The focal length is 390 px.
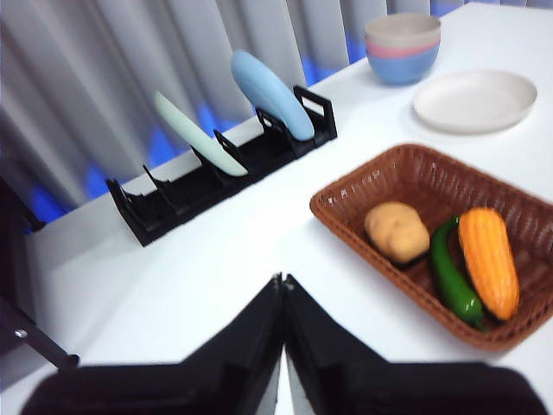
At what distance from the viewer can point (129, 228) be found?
68.6 cm

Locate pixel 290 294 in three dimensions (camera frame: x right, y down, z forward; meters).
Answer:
(0.002, 0.025, 0.112)

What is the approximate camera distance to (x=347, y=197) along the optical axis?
54.6 centimetres

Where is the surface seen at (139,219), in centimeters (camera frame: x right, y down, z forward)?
(-23.2, 1.8, 63.5)

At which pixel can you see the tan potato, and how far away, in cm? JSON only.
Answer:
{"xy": [397, 230], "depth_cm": 44.3}

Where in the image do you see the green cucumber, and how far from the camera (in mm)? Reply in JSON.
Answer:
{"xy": [451, 278], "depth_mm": 410}

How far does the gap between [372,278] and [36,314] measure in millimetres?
490

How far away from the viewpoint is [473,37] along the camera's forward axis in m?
0.91

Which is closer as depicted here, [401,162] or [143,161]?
[401,162]

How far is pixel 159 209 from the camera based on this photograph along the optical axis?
67.3 cm

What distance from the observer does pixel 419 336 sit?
0.42 meters

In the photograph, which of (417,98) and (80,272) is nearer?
(80,272)

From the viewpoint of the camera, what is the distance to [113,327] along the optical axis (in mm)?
531

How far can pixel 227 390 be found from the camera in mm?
56

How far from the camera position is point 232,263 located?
566 millimetres

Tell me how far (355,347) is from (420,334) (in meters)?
0.38

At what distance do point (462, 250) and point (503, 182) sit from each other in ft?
0.33

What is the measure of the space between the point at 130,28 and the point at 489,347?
0.72 m

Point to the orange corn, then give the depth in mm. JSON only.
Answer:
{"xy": [490, 262], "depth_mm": 398}

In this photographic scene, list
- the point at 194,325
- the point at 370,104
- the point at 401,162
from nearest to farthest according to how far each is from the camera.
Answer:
the point at 194,325, the point at 401,162, the point at 370,104
